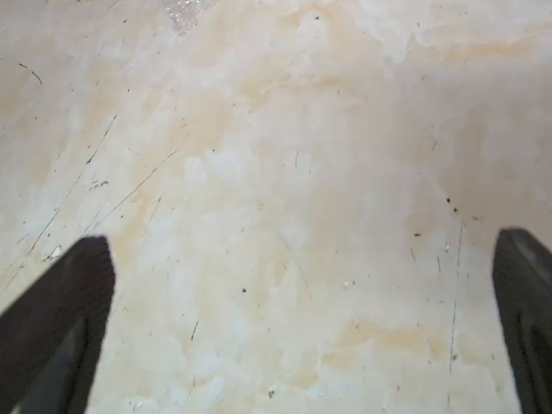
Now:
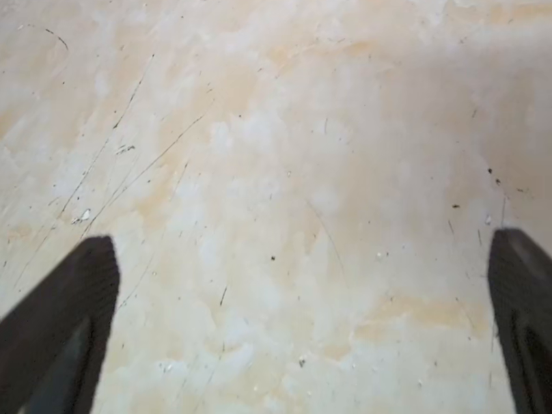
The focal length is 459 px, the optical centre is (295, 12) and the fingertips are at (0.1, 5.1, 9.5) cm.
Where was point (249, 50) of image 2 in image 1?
[223, 86]
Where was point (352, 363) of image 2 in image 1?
[319, 391]
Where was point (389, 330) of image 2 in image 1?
[355, 358]
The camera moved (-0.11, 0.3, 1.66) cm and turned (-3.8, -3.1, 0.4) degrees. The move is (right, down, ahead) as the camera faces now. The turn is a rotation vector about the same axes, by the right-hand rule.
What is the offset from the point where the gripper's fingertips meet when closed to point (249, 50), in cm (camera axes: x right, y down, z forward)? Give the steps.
Match in image 1: (223, 86)
Lens distortion: small
Without the rotation = (223, 86) rotated by (3.8, 3.1, -0.4) degrees = (249, 55)
Shift in y = 55 − 50 = 5 px, too small to triangulate
Depth by eye ≈ 31.8 cm
Right of the camera = (x − centre x) × depth / focal length = (249 − 295) × 31.8 / 459 = -3.2 cm
Down from the camera = (y − centre y) × depth / focal length = (50 − 12) × 31.8 / 459 = 2.6 cm
Offset = (right, down, depth) − fingertips = (-3.2, 2.6, 31.8) − (0.1, 5.1, 9.5) = (-3.3, -2.5, 22.3) cm
Would closing now pinch that exact spot? no
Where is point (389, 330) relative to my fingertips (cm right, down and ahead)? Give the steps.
Match in image 1: (355, 358)
Lens distortion: small, but non-square pixels can throw off triangulation
Depth by eye ≈ 20.6 cm
Right of the camera ≈ 4.2 cm
Down from the camera ≈ 13.4 cm
Offset = (right, down, depth) − fingertips = (4.2, 13.4, 20.6) − (0.1, 5.1, 9.5) = (4.1, 8.3, 11.1) cm
Would closing now pinch that exact spot? no
